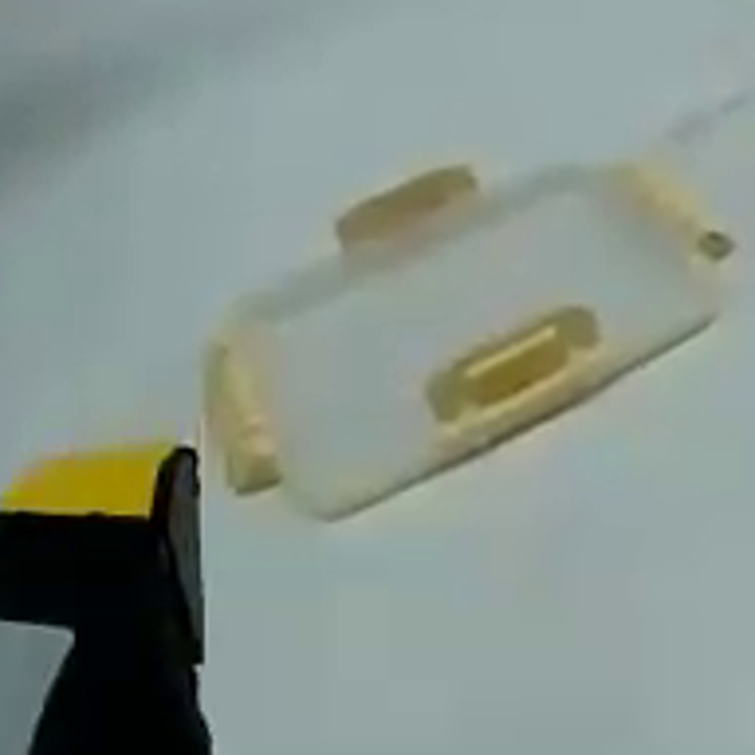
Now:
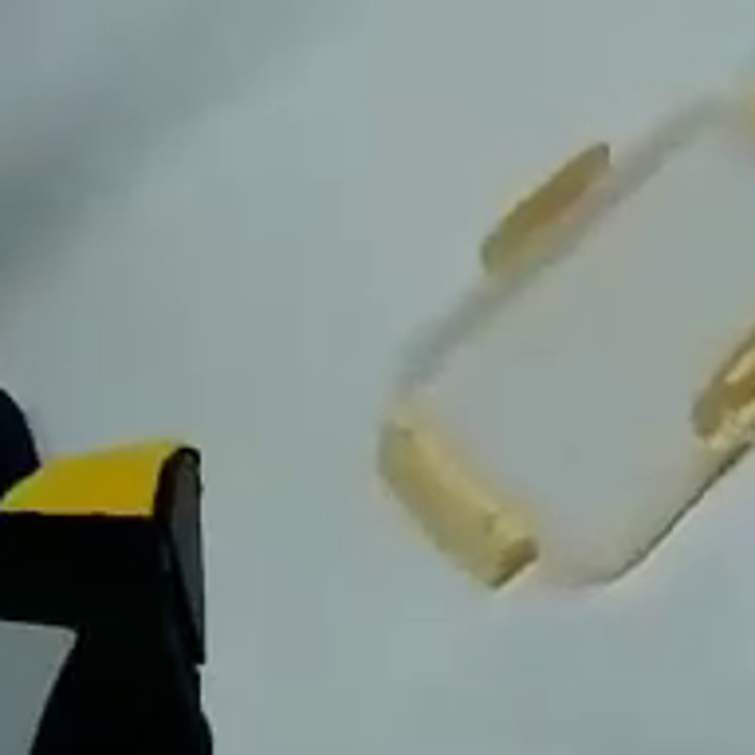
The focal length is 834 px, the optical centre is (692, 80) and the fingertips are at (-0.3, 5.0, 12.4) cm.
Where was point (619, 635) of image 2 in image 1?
[330, 565]
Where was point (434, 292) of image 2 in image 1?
[303, 258]
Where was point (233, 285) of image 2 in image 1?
[163, 219]
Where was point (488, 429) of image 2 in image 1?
[297, 377]
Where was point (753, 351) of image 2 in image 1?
[497, 356]
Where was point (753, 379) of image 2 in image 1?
[497, 382]
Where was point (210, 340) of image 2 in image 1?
[127, 255]
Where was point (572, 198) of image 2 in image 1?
[429, 207]
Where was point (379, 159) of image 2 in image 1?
[313, 148]
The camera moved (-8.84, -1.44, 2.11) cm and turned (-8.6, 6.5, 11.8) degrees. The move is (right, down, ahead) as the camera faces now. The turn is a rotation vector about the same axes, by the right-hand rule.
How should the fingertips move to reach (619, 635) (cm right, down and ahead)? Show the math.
Match in image 1: (330, 565)
Lens distortion: too large to triangulate
Estimated depth ≈ 19.3 cm
Right of the camera ≈ -2.0 cm
Down from the camera ≈ 15.4 cm
From the fingertips = (right, down, depth) − fingertips = (-2.0, 15.4, 19.3) − (-0.3, 5.0, 12.4) = (-1.7, 10.4, 6.9) cm
Would the fingertips close on that exact spot? no
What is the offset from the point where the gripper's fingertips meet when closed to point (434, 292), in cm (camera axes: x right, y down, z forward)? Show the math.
Match in image 1: (303, 258)
Lens distortion: too large to triangulate
Estimated depth ≈ 28.9 cm
Right of the camera ≈ -9.5 cm
Down from the camera ≈ 7.8 cm
From the fingertips = (right, down, depth) − fingertips = (-9.5, 7.8, 28.9) − (-0.3, 5.0, 12.4) = (-9.2, 2.8, 16.5) cm
Would the fingertips close on that exact spot? no
